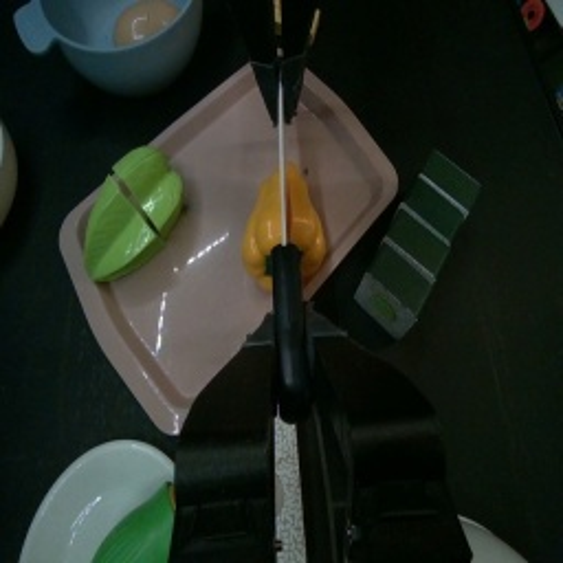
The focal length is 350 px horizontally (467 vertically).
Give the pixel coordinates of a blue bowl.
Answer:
[133,69]

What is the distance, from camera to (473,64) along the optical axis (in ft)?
1.059

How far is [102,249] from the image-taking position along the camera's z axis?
0.791ft

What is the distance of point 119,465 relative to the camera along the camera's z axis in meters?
0.205

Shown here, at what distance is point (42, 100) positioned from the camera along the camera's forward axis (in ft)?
1.038

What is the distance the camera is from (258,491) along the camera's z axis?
69mm

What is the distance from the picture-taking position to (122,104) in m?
0.315

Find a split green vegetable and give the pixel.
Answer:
[137,210]

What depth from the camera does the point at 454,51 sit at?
0.327 m

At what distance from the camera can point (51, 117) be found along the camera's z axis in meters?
0.311

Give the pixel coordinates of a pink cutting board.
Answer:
(210, 330)

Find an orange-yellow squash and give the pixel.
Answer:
[291, 221]
